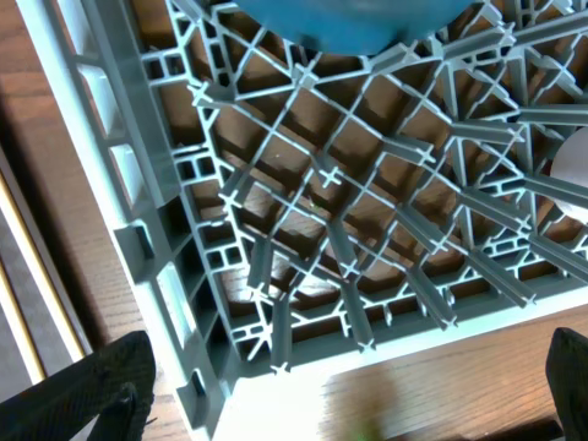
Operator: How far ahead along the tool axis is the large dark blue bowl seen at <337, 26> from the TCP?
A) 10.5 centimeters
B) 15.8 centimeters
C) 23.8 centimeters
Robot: B
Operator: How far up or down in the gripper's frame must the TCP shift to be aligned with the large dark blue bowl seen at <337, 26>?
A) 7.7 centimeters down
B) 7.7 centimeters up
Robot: B
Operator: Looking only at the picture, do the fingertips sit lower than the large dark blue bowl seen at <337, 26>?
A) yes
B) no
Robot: A
